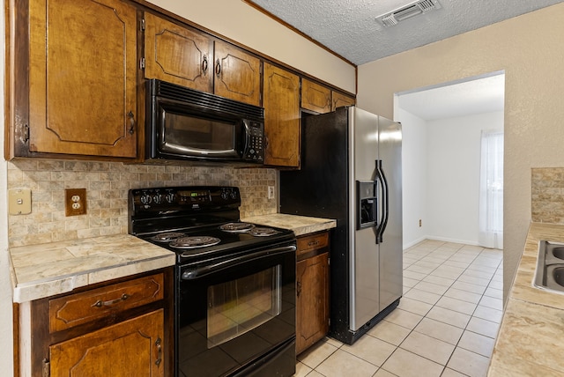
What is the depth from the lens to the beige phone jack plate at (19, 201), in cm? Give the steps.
Opposite edges: (19, 187), (19, 215)
Physical span across the line of sight ≈ 12.8 cm
Span in pixels = 215 - 187 = 28 px
Focal length ≈ 300 px
Distance from the camera = focal length × physical span / span in pixels = 300 × 12.8 / 28 = 137.1 cm
